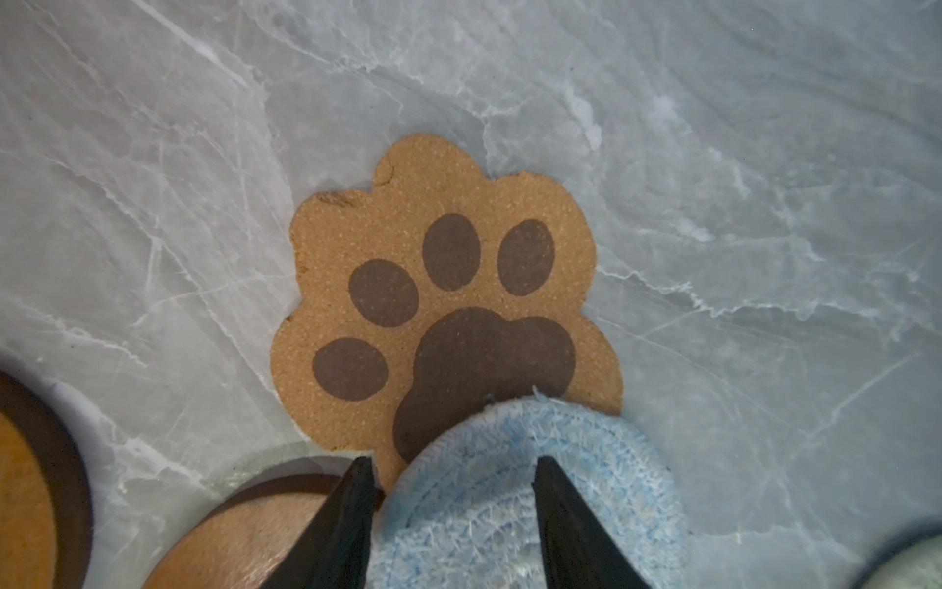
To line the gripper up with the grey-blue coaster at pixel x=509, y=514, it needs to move 0.017 m right.
